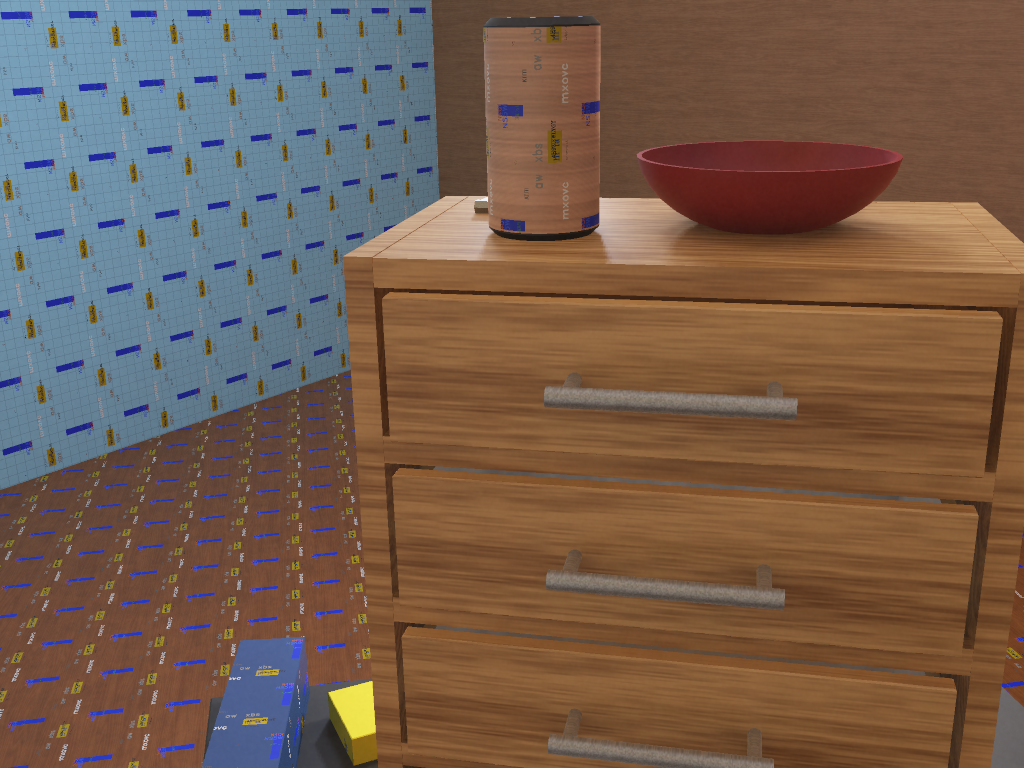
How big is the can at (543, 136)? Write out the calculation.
True size: about 12.1 cm
Edge pixels: (541, 17), (546, 240)
Apparent size = sqrt((546 - 541)^2 + (240 - 17)^2) = 223 px
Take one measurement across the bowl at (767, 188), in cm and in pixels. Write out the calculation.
True size: about 13.0 cm
Edge pixels: (651, 188), (885, 188)
Apparent size = 885 - 651 = 234 px
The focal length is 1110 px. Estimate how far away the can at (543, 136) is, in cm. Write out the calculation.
Distance from the camera = focal length * true size / apparent size = 1110 * 12.1 / 223 = 60.2 cm
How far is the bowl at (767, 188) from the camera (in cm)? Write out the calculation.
Distance from the camera = focal length * true size / apparent size = 1110 * 13.0 / 234 = 61.7 cm
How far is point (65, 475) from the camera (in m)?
4.138
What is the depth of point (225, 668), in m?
2.880
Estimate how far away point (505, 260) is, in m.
0.588
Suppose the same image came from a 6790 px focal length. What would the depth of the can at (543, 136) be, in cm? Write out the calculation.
Distance from the camera = focal length * true size / apparent size = 6790 * 12.1 / 223 = 368.4 cm
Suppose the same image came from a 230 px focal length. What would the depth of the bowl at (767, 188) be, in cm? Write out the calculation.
Distance from the camera = focal length * true size / apparent size = 230 * 13.0 / 234 = 12.8 cm
